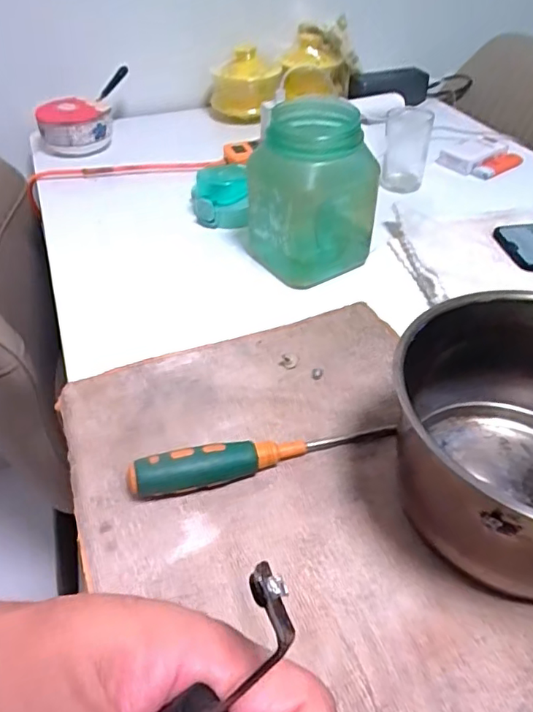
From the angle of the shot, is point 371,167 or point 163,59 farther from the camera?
point 163,59

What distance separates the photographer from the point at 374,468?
38.9 centimetres

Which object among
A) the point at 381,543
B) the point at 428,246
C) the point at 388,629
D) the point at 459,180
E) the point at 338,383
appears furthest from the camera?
the point at 459,180

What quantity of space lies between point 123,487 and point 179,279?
1.926 ft

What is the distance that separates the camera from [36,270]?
87.8cm

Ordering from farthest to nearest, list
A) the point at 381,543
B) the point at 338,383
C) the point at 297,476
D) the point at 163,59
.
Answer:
the point at 163,59
the point at 338,383
the point at 297,476
the point at 381,543

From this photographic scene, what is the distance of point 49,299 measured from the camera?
2.984 feet

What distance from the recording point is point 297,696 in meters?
0.152

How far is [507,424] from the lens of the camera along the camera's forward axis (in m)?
0.411

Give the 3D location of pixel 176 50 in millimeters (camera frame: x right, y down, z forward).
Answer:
(-139, -469, 838)

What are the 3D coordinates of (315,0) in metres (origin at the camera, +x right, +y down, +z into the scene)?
(0.079, -0.572, 0.878)

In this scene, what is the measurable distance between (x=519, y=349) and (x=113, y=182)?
1.908 ft

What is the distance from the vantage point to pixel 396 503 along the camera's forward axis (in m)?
0.369

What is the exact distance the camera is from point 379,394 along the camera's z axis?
17.35 inches

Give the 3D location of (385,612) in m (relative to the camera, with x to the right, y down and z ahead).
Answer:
(0.068, 0.148, 0.314)

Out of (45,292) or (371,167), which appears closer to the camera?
(371,167)

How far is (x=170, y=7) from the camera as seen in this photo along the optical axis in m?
0.692

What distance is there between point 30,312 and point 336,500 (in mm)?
710

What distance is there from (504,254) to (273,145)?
25.6cm

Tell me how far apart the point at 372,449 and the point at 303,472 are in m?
0.055

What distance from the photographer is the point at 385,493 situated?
1.229ft

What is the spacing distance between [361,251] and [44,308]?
1.911ft
